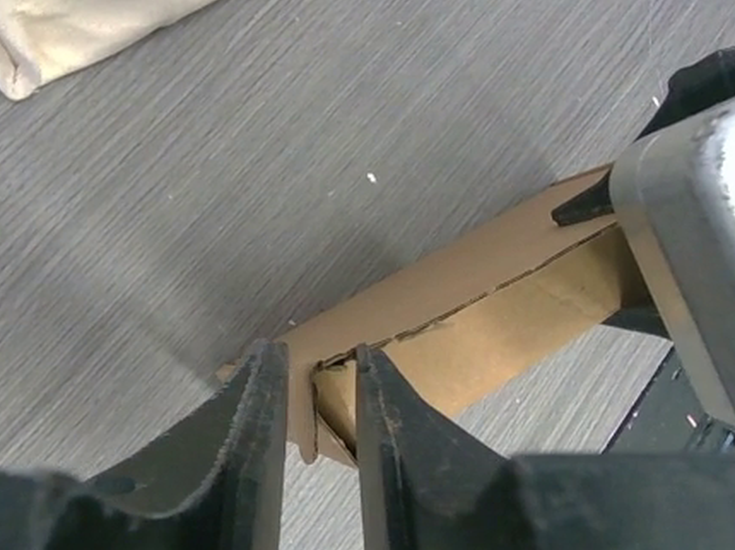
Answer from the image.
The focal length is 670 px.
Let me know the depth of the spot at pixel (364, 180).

32.5cm

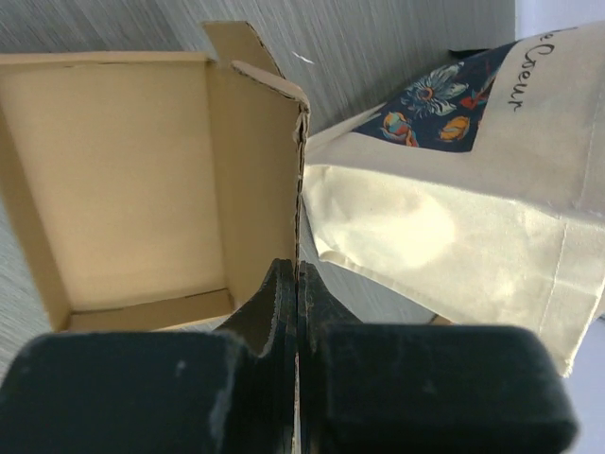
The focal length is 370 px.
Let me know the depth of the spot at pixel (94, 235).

27.8cm

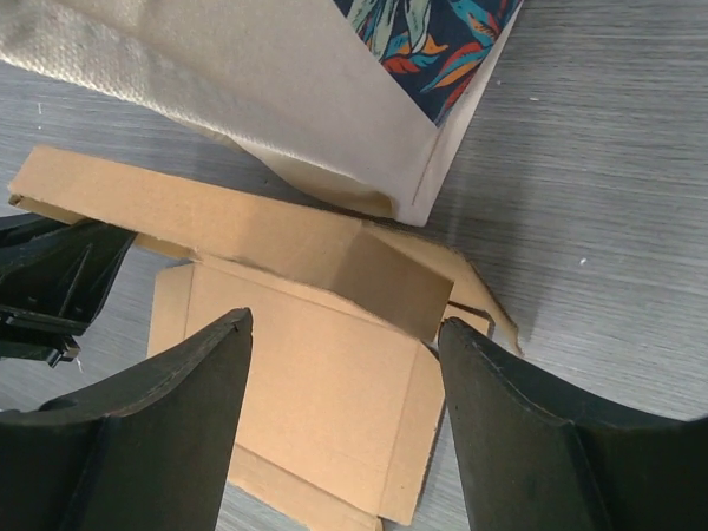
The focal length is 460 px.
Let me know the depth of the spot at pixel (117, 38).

9.2cm

